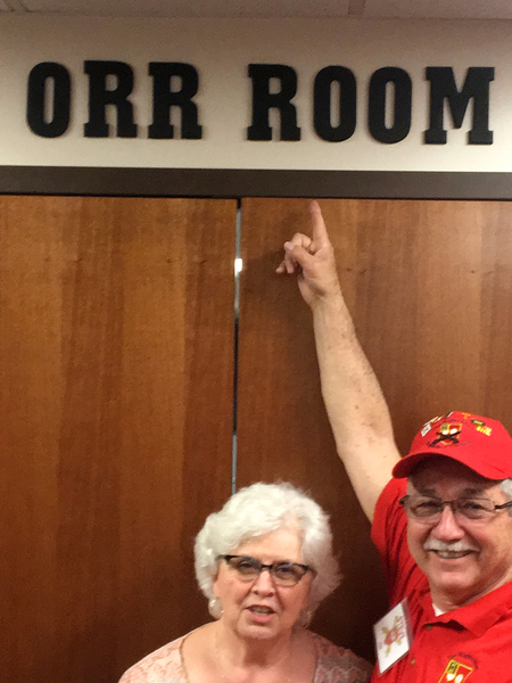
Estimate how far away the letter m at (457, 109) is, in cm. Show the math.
Edge pixels: (470, 67), (470, 144)
Physical size ≈ 22.9 cm
Size in pixels = 144 - 67 = 77 px
Focal length ≈ 520 px
Distance from the camera = focal length · physical size / size in pixels = 520 · 22.9 / 77 = 154.6 cm
